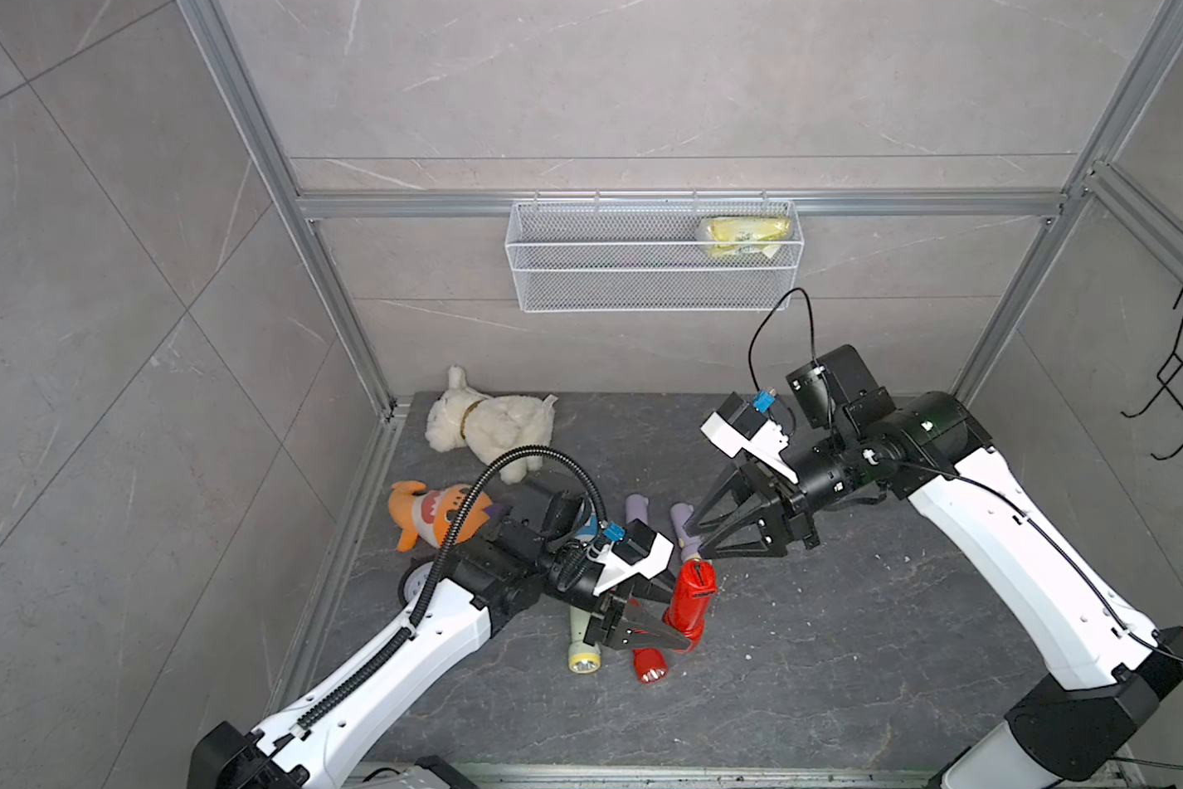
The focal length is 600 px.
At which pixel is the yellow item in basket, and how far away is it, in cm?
(732, 235), 86.4 cm
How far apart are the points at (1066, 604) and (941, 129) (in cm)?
73.1
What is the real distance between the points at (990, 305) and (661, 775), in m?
0.975
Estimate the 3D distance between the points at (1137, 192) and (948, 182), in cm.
23.7
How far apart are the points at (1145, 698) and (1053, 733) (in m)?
0.076
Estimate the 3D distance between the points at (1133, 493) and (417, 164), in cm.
114.3
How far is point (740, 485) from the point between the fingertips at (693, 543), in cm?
7.2
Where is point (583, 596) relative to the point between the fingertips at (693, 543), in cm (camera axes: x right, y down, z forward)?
-10.7, 6.0, 3.9
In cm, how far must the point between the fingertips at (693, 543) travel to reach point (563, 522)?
13.2
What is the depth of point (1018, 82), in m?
0.825
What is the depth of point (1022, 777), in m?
0.542
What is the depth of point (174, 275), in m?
0.723
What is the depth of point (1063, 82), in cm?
82.2
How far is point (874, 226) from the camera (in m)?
0.985
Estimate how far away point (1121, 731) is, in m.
0.403
